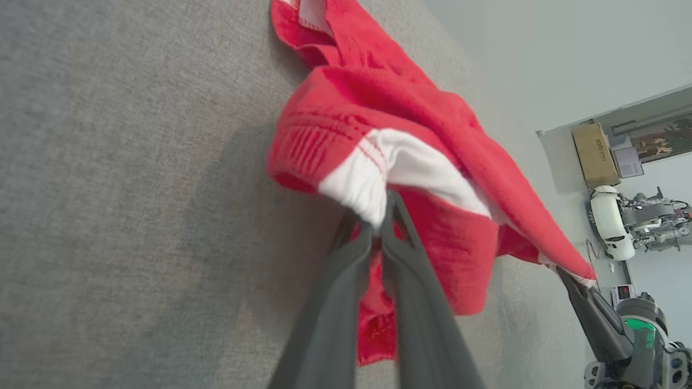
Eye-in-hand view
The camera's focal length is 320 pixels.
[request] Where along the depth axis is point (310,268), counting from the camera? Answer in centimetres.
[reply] Approximately 16.3 centimetres.
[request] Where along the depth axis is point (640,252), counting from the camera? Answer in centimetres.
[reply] Approximately 285.2 centimetres.
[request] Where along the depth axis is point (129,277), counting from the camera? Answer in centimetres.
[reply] Approximately 11.3 centimetres.
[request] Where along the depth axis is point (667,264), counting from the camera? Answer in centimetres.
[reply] Approximately 268.4 centimetres.
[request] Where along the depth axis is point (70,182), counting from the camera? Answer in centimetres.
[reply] Approximately 10.5 centimetres.
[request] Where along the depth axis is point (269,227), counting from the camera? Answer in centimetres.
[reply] Approximately 15.1 centimetres.
